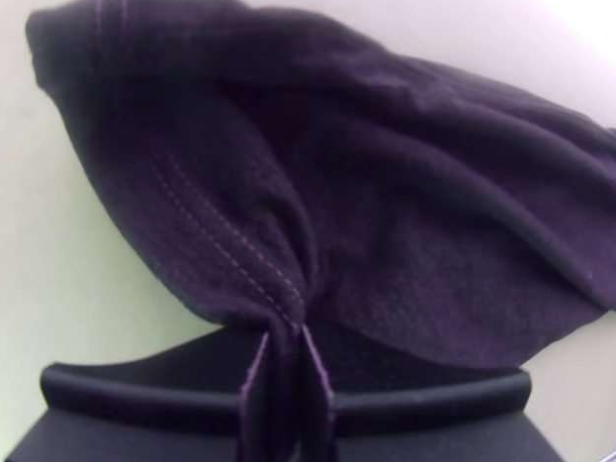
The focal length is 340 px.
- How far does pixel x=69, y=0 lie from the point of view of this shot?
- 0.097 meters.
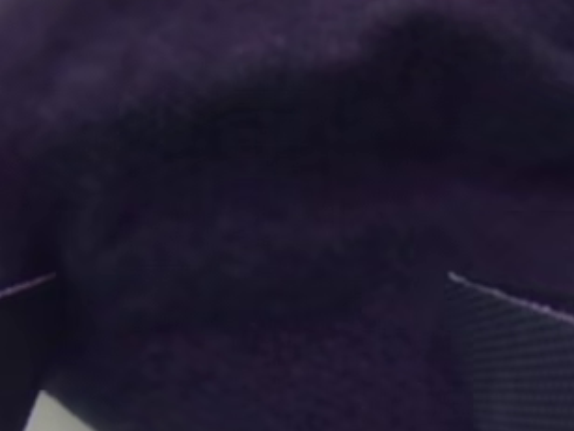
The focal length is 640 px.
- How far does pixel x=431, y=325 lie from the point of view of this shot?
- 0.122 meters.
